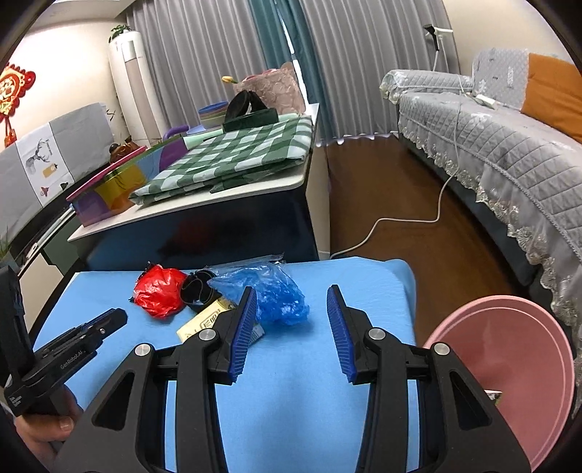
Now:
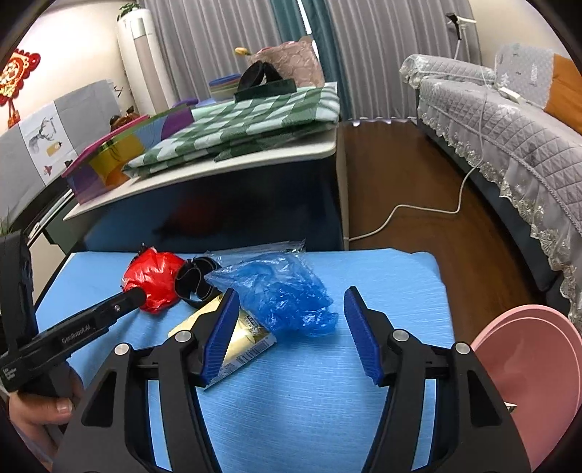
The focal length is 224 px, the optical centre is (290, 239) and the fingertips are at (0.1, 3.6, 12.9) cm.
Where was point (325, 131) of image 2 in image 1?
[296, 166]
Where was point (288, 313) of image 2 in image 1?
[270, 305]
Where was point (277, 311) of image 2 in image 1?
[262, 304]
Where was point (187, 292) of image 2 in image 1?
[191, 299]
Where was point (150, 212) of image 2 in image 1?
[154, 234]
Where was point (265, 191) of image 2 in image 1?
[251, 216]
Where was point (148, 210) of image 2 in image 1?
[153, 232]
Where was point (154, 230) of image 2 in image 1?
[158, 250]
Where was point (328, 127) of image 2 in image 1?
[298, 163]
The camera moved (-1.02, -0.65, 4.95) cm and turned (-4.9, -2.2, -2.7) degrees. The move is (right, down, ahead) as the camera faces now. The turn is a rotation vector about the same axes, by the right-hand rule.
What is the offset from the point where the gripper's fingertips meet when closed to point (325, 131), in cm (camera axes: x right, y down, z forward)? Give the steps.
In image 1: (296, 166)
Lens distortion: too large to triangulate
Estimated depth ≈ 17.1 cm
Right of the camera ≈ 2.9 cm
Down from the camera ≈ -9.0 cm
From the fingertips = (right, down, depth) − fingertips = (2.9, -9.0, 17.1) − (0.1, 3.6, 12.9) = (2.8, -12.6, 4.2) cm
Between the fingers? no
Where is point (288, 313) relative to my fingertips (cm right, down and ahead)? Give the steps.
In image 1: (270, 305)
Lens distortion: small
Without the rotation = (270, 305) rotated by (4.9, 2.2, 2.7) degrees = (276, 284)
Parallax in y = 284 − 313 = -29 px
Pixels from centre = 284 − 239 = 45 px
Depth = (focal length × move down − pixels from centre × move ahead) / parallax = (224 × (-0.65) − 45 × 4.95) / (-29) = (-145.6 − 222.75) / (-29) = -368.35 / (-29) = 12.7 cm
Right of the camera ≈ -0.2 cm
Down from the camera ≈ 4.4 cm
From the fingertips = (right, down, depth) − fingertips = (-0.2, 4.4, 12.7) − (0.1, 3.6, 12.9) = (-0.3, 0.8, -0.2) cm
Between the fingers? yes
